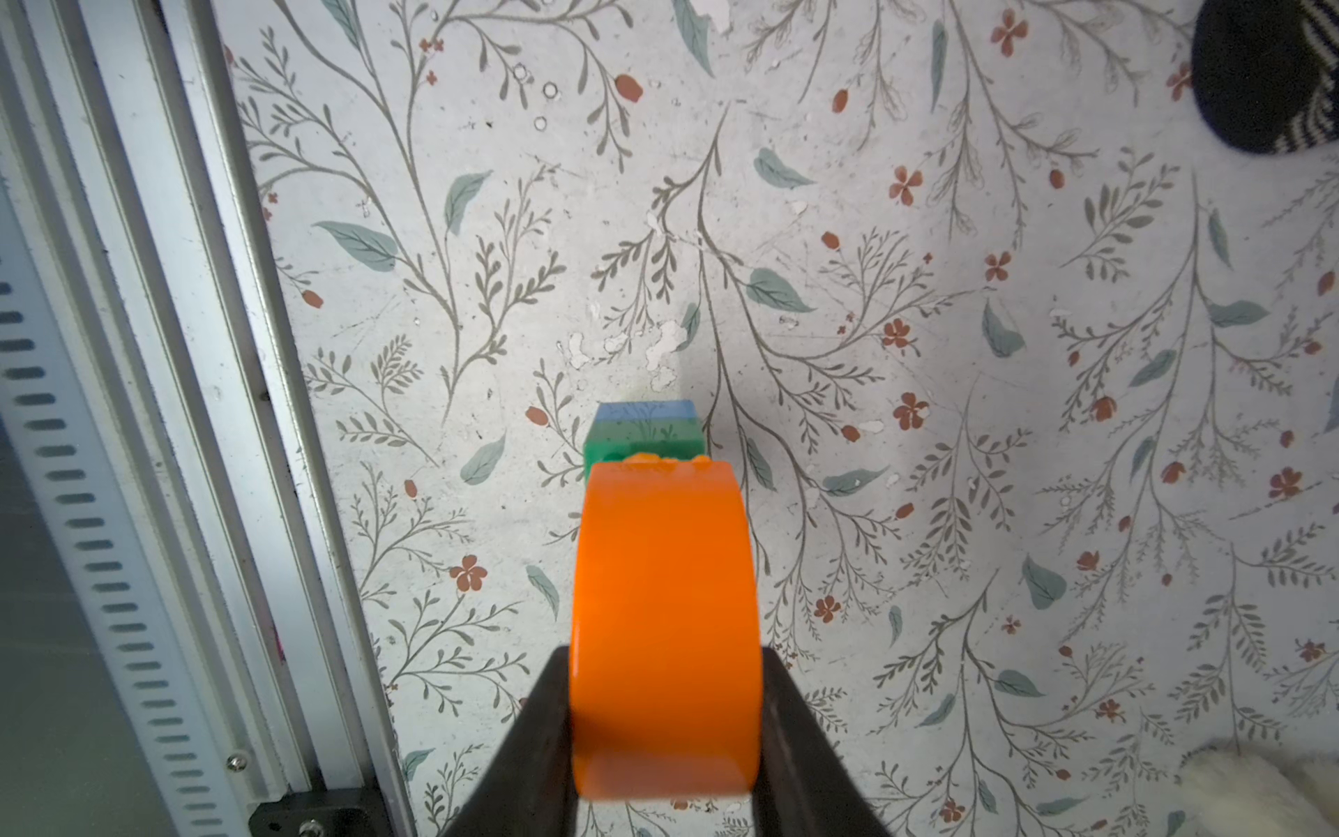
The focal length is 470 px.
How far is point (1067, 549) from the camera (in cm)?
24.5
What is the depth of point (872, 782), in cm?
28.0
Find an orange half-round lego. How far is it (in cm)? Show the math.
Pixel: (667, 646)
Opposite edges: (573, 630), (758, 625)
Size in pixels = √((758 − 573)² + (630 − 625)²) = 185 px
True size ≈ 3.1 cm
Depth = focal length × true size ÷ size in pixels = 470 × 3.1 ÷ 185 = 7.9 cm
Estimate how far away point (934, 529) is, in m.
0.239
